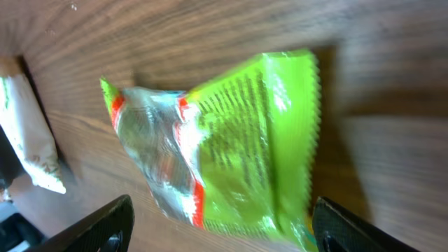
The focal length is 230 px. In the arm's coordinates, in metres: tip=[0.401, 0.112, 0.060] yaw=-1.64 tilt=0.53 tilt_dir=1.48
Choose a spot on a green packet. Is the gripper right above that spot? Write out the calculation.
Green packet: pixel (218, 140)
Spot straight below the gripper: (250, 173)
Error right in the picture ≈ -0.020 m
Error up in the picture ≈ 0.013 m
Picture right, in the arm's axes = (cos(yaw), sin(yaw)) = (cos(-1.64), sin(-1.64)) = (-0.069, -0.998)
Picture up, in the arm's axes = (-sin(yaw), cos(yaw)) = (0.998, -0.069)
Move = error right * picture right + error up * picture up = -0.020 * (-0.069, -0.998) + 0.013 * (0.998, -0.069) = (0.014, 0.019) m
Target = tip + move = (0.401, 0.112) + (0.014, 0.019) = (0.415, 0.131) m
Distance to move = sqrt(0.014^2 + 0.019^2) = 0.024 m
Lined up (within 0.02 m)? 0.024 >= 0.02, so no
